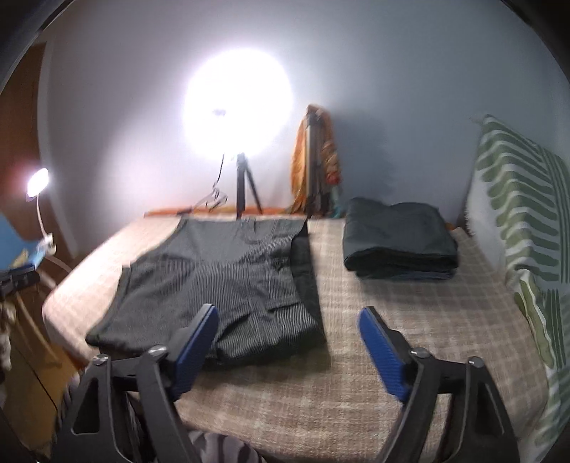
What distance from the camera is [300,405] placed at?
0.213 meters

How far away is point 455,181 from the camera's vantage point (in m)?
0.544

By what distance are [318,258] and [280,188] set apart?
319 mm

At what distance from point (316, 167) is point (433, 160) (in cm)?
37.2

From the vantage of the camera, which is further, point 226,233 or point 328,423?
point 226,233

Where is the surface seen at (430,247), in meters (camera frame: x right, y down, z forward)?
(0.267, 0.003, 0.356)

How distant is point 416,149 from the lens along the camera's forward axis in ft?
1.740

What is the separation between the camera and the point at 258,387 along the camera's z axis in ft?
0.774

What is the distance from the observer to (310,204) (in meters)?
0.614

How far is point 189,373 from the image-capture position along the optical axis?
0.229 feet

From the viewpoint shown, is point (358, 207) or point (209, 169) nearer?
point (358, 207)

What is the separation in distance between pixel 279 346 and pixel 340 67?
2.176 ft

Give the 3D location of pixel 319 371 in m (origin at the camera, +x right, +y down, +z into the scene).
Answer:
(0.040, 0.164, 0.254)

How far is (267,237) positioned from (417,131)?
528 millimetres

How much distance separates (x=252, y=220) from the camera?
57.9cm

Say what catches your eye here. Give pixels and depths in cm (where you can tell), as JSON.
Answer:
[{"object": "green striped pillow", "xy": [524, 221]}, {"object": "folded dark garment", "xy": [399, 246], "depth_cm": 36.8}, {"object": "desk lamp", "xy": [37, 185]}]

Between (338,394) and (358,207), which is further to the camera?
(358,207)

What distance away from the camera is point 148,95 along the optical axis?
55.3 cm
